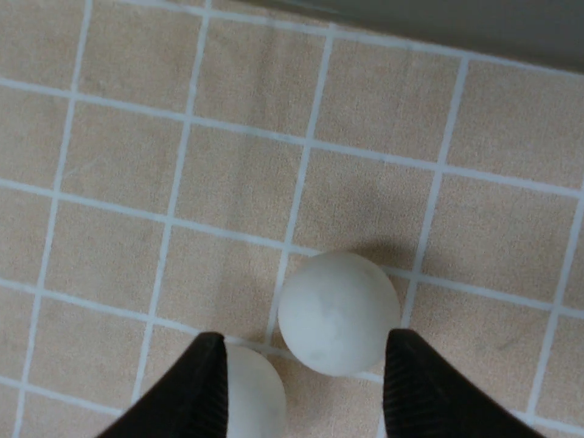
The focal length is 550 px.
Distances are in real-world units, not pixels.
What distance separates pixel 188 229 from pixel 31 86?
0.282 feet

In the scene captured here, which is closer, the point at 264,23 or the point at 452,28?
the point at 452,28

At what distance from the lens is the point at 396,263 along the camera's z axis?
19.9cm

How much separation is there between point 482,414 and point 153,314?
0.157 meters

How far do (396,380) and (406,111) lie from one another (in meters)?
0.117

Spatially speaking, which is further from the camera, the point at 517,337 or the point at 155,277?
the point at 155,277

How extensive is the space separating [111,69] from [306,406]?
149 mm

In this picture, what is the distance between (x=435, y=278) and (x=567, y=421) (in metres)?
0.066

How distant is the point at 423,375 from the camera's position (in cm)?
9.2

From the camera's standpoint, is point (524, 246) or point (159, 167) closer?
point (524, 246)

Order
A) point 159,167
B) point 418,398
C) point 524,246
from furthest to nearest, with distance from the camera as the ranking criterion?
point 159,167 > point 524,246 > point 418,398

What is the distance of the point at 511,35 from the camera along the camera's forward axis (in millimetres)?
105

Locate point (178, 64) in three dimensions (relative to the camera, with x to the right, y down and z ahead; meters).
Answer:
(-0.043, -0.058, 0.210)

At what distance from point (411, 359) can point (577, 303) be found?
0.119 m

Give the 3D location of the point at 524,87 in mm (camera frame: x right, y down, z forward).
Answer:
(79, -45, 190)

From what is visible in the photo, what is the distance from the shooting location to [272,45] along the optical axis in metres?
0.204

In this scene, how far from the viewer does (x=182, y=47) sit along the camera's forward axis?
21.0cm

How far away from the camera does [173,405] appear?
8.5cm

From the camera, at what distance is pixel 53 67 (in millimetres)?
219

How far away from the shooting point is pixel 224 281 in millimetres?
209

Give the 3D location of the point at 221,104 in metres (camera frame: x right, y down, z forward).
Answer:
(-0.026, -0.043, 0.208)

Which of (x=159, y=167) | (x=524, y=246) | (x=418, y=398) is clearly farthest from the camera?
(x=159, y=167)

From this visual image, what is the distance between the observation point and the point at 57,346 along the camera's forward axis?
0.222 meters
